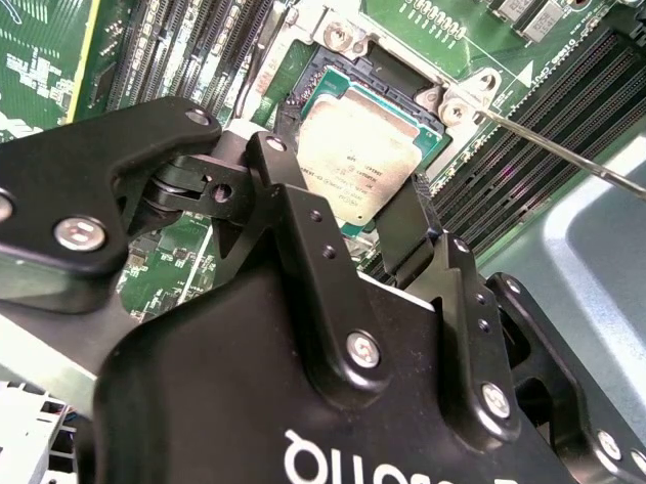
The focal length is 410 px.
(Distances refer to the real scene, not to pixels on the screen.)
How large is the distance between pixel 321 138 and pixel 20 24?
0.317ft

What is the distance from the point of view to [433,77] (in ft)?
0.416

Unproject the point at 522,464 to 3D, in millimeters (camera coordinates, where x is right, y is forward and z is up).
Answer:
(38, 76, -42)

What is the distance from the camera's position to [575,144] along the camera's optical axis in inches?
5.82

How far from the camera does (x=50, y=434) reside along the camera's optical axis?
0.206m

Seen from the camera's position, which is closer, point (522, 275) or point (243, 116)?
point (243, 116)

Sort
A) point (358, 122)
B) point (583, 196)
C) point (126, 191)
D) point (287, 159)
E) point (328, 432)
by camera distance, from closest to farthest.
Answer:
point (328, 432)
point (126, 191)
point (287, 159)
point (358, 122)
point (583, 196)

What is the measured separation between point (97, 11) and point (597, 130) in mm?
159

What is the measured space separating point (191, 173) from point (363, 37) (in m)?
0.065

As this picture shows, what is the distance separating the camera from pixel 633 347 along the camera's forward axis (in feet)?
0.418

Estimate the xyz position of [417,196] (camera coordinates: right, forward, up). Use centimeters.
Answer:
(3.3, 14.5, 1.6)

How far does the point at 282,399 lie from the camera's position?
0.201ft

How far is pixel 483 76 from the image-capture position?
0.132 metres

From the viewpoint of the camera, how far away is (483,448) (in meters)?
0.072

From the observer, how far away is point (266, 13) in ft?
0.386

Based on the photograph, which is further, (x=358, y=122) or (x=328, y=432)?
(x=358, y=122)

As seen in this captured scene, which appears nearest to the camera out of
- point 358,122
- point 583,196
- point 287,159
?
point 287,159

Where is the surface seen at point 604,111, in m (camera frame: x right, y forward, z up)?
(0.097, 0.139, 0.045)

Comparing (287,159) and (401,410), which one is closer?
(401,410)

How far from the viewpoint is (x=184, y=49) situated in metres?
0.122

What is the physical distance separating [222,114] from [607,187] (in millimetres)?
148

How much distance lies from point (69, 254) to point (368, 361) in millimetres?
49
